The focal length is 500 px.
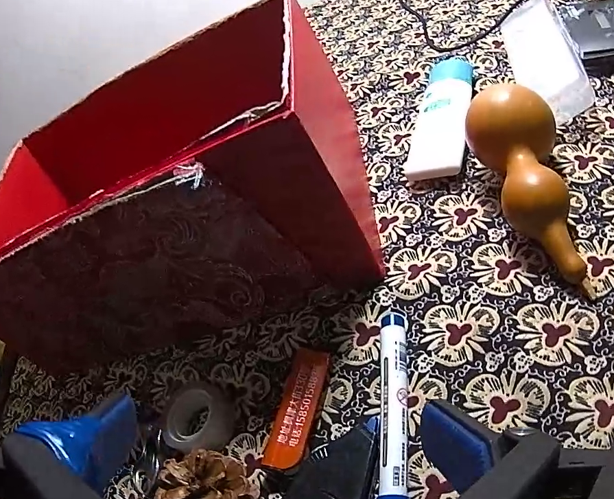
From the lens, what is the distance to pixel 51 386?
388 mm

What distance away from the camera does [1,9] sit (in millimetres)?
604

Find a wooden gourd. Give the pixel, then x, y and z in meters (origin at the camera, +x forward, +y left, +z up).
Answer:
(528, 158), at (0.270, -0.126, 0.053)

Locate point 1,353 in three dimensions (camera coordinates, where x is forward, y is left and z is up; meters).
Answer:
(0.490, 0.340, -0.112)

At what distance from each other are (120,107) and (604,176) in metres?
0.37

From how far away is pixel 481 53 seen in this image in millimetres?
405

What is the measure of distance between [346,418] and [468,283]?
9.9 centimetres

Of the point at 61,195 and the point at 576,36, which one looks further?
the point at 61,195

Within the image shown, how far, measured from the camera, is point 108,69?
2.309ft

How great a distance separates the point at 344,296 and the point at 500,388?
11.6cm

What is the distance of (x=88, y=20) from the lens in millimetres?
644

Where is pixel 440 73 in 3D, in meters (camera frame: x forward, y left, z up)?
(0.380, -0.106, 0.140)

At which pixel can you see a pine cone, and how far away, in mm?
(206, 491), 225 mm

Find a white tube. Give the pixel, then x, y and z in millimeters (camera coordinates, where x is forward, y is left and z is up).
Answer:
(439,121), at (346, -93, 91)

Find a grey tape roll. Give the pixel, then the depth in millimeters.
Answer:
(195, 416), 300 millimeters

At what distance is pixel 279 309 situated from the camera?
322 millimetres

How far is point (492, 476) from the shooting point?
7.3cm

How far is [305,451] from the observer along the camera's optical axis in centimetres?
25.0

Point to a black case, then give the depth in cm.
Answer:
(607, 25), 32.9 cm

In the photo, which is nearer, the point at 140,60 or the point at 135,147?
the point at 135,147

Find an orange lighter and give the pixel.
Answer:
(298, 412)

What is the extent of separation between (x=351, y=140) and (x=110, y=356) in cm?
24.1

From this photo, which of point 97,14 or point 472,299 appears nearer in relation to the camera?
point 472,299
